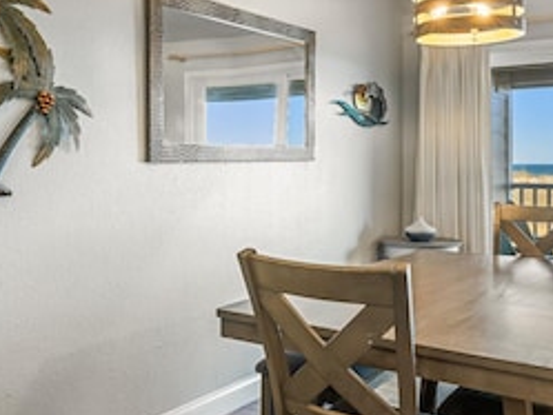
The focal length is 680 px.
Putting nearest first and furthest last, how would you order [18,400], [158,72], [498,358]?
[498,358], [18,400], [158,72]

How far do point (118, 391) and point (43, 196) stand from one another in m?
0.82

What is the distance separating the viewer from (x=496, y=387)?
5.01 feet

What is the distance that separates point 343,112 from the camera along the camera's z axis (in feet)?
12.9

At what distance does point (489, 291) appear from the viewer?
2.25 meters

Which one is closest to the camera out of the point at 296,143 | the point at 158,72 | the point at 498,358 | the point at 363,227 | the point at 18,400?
the point at 498,358

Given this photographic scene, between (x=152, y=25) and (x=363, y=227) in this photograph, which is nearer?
(x=152, y=25)

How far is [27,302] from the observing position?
7.38 ft

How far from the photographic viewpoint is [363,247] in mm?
4172

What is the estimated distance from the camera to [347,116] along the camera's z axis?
3965 mm

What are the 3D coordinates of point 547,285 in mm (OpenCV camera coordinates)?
(940, 267, 2382)

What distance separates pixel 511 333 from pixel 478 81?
2.78 metres

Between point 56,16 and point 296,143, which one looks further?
point 296,143

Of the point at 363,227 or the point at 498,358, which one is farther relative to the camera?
the point at 363,227

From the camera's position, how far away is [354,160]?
13.3ft

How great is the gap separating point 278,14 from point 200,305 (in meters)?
1.51

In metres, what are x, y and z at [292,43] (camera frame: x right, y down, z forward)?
(0.08, -0.85, 3.49)

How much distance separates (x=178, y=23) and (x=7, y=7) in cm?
80

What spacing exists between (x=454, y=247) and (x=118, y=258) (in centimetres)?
222

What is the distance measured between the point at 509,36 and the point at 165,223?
4.96ft

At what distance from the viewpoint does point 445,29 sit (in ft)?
7.96

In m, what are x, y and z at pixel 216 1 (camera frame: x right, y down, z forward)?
(-0.27, -0.92, 2.98)

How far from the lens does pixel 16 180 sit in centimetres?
219
